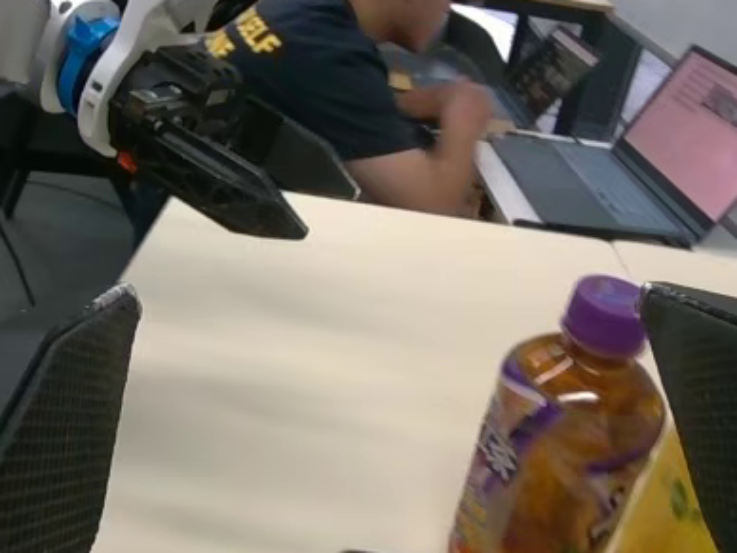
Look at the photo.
* **distance from camera to the purple-capped bottle @ [555, 460]:** 28 centimeters
* **the person @ [352, 63] depth estimate:** 91 centimeters
* **range delta point [652, 225] minus point [80, 8]:** 68 centimeters
* **point [713, 141] camera distance:** 104 centimeters
* **depth reading for point [170, 489]:** 36 centimeters
* **point [257, 413] or point [181, 99] farther away:** point [257, 413]
* **depth reading for point [397, 143]:** 95 centimeters
